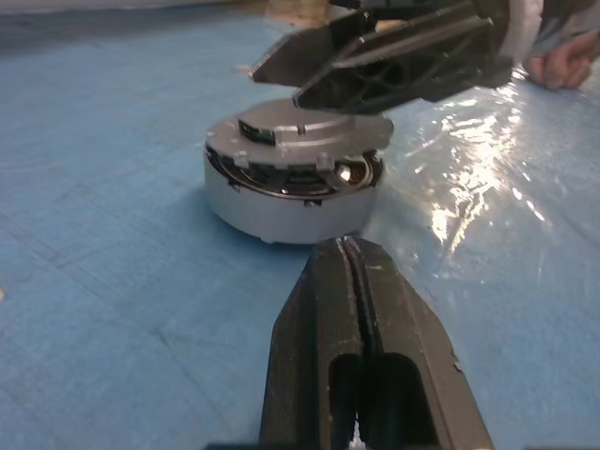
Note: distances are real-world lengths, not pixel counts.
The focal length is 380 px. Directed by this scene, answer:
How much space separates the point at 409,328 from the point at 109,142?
0.24 meters

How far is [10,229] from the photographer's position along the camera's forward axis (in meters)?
0.17

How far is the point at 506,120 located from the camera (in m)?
0.36

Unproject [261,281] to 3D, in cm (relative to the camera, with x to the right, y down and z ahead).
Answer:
(-1.6, 2.4, 15.8)

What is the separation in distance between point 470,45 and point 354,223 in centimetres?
8.4

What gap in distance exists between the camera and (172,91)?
0.32 metres

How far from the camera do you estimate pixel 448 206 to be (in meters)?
0.22

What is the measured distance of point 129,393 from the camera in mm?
116

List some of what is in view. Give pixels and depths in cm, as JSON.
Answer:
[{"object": "motor housing", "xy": [287, 201], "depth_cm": 15.7}]

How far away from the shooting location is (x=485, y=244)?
0.20 metres

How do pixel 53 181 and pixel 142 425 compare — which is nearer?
pixel 142 425

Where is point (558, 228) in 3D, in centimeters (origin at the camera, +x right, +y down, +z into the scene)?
(15.3, 0.2, 21.9)

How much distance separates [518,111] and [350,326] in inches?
16.48

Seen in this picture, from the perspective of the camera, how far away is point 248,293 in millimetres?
152

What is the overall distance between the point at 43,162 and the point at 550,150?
0.38 metres

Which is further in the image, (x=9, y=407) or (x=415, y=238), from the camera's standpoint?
(x=415, y=238)

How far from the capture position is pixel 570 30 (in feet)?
0.57

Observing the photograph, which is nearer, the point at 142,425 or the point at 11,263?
the point at 142,425
